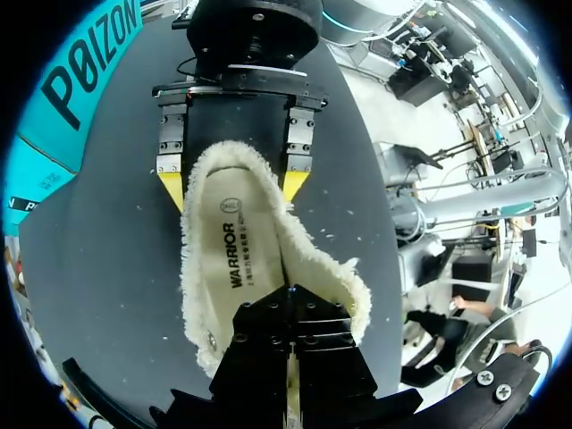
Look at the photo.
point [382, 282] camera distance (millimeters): 215
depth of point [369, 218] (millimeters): 219
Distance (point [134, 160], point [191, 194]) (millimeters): 106
